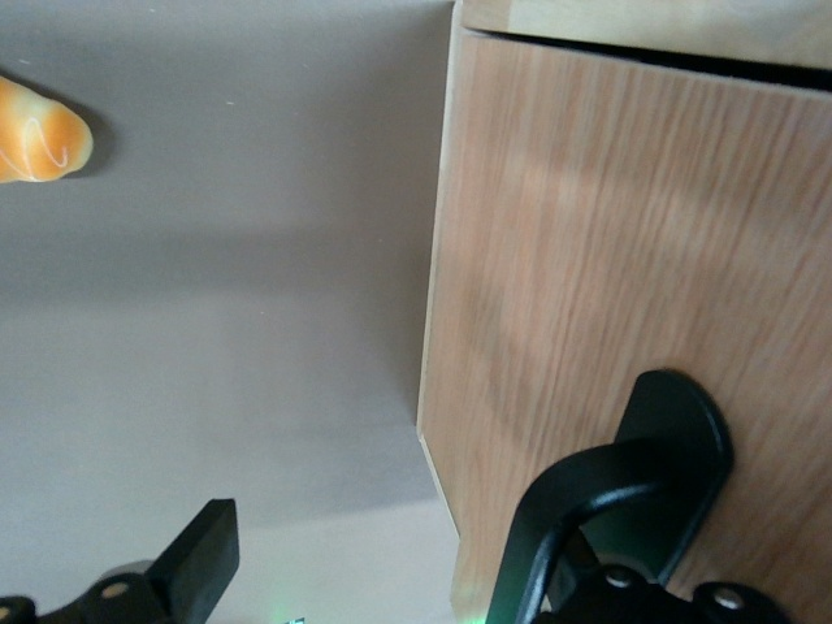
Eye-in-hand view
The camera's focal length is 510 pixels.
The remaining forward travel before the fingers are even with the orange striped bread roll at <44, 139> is 11.0 cm.
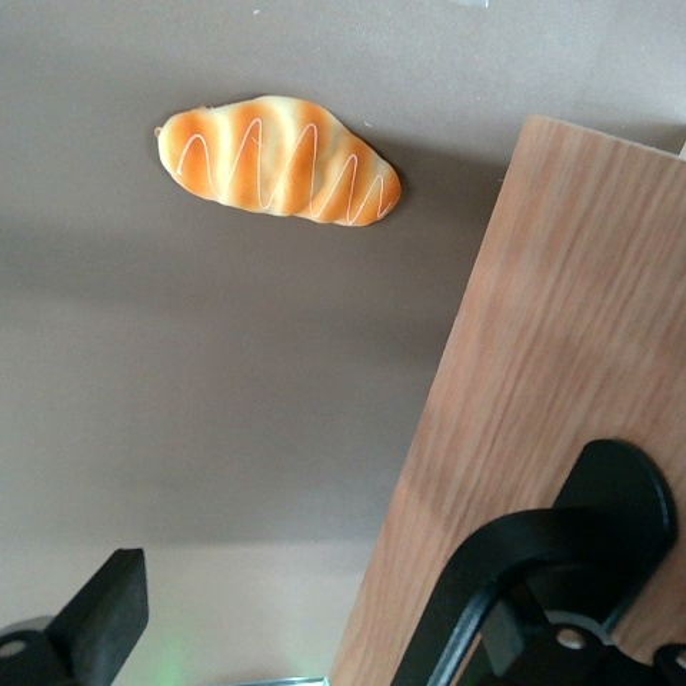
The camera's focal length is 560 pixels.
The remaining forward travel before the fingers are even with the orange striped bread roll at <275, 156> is 14.1 cm.
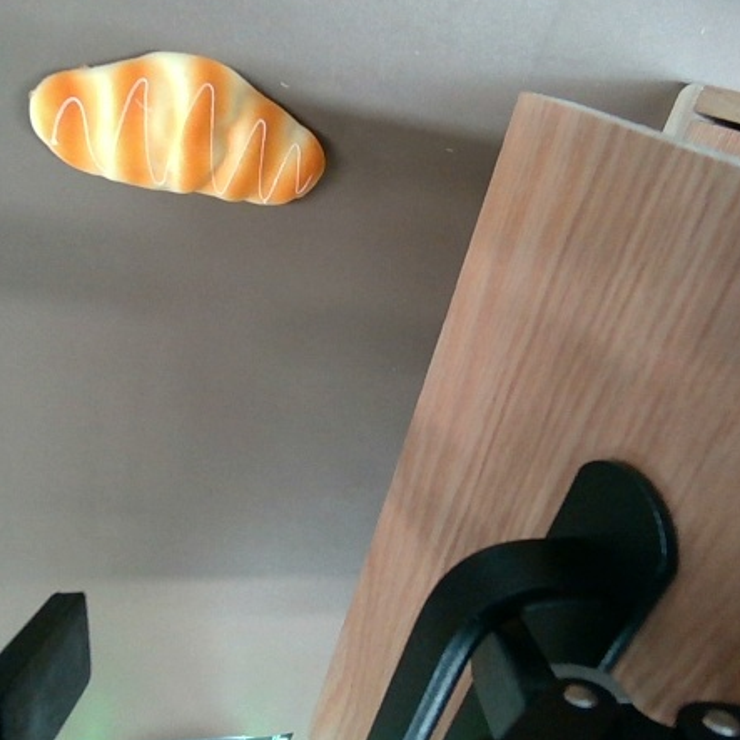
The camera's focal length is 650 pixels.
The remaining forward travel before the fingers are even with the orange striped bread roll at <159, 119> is 14.1 cm.
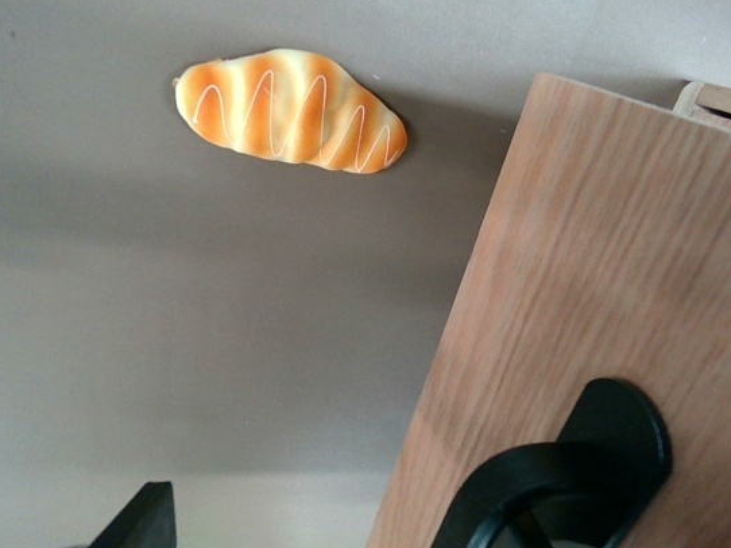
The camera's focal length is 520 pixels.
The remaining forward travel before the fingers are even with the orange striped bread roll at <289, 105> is 14.0 cm.
